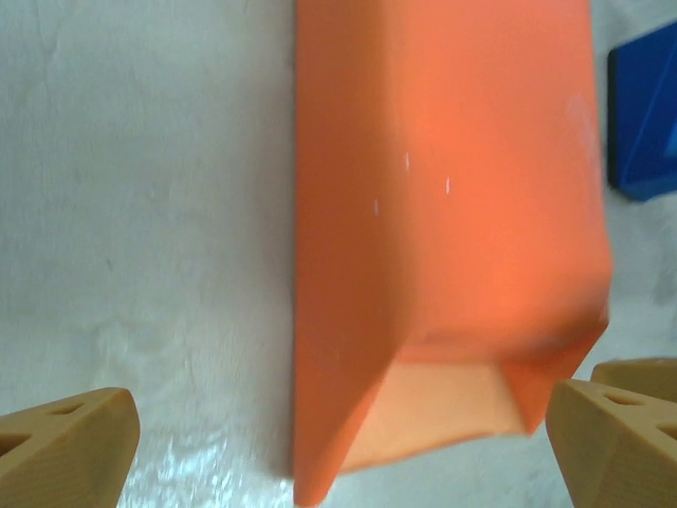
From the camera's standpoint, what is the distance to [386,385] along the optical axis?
214 mm

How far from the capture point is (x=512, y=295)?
0.160 m

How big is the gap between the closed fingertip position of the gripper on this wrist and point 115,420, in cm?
4.8

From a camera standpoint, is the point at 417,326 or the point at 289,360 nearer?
the point at 417,326

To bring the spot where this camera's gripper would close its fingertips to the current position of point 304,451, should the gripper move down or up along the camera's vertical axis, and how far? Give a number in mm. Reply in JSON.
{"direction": "down", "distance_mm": 48}

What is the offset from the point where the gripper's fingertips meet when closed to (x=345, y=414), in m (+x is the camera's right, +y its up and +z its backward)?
(0.003, -0.025, -0.057)

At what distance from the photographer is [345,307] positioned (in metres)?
0.155

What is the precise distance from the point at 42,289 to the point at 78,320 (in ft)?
0.050

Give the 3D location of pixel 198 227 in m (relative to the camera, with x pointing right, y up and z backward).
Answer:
(-0.056, 0.010, -0.169)

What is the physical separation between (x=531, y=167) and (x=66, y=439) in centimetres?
17.9

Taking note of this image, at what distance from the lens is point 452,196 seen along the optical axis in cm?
14.7

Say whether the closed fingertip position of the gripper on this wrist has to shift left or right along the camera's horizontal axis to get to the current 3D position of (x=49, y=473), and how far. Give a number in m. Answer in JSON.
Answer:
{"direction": "left", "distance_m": 0.048}

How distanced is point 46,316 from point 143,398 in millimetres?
44

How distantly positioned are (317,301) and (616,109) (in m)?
0.390

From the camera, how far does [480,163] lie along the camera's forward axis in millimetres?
157

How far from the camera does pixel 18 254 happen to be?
0.134 metres

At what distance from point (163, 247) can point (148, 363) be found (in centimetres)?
4.4

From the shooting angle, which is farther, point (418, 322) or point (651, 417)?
point (418, 322)

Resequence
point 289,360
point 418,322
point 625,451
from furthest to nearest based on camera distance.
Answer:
point 289,360 > point 418,322 > point 625,451

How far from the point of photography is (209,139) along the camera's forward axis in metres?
0.175

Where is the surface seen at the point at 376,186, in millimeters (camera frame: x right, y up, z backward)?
(15, 22, -144)

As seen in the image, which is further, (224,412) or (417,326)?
(224,412)

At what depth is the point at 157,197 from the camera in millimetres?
160

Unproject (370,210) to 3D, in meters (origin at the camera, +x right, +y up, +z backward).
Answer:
(0.013, 0.014, -0.145)

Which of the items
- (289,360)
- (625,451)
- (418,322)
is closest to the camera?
(625,451)

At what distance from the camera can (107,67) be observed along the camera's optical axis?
0.507 ft

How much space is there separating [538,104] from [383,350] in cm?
12.9
